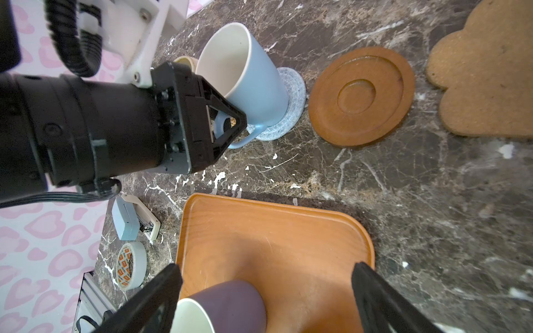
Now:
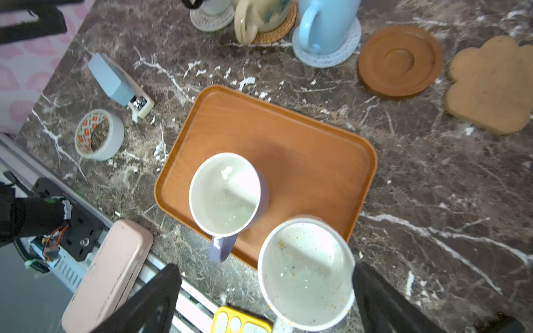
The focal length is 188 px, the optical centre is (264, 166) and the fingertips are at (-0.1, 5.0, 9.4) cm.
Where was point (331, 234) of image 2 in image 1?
out of view
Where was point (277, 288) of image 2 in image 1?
out of view
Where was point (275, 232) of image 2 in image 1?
out of view
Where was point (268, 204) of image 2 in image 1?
[266, 323]
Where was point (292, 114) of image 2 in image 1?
[261, 204]
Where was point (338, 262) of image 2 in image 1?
out of view
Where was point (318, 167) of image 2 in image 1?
[306, 261]
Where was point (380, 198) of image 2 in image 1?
[401, 293]
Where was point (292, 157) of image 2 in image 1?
[277, 253]
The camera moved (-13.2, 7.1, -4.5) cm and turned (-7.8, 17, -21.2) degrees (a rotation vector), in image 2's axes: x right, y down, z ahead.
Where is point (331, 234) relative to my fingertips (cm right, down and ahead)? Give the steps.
In image 1: out of view, so can't triangulate
Estimated depth ~ 17.2 cm
Right of the camera ~ 6.1 cm
Down from the camera ~ 5.8 cm
From the fingertips = (right, down, depth) - fingertips = (6.1, 5.8, 17.2) - (-0.1, 5.0, 9.4) = (6.2, 0.8, 7.8) cm
Between the fingers? no
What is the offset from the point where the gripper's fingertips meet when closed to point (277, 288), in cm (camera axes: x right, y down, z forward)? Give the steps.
In image 1: out of view, so can't triangulate
Estimated depth ~ 19.7 cm
Right of the camera ~ 1.3 cm
Down from the camera ~ 12.0 cm
From the fingertips = (right, down, depth) - fingertips = (1.3, 12.0, 19.7) - (-0.1, 5.0, 9.4) = (1.4, 7.0, 10.3) cm
Between the fingers? no
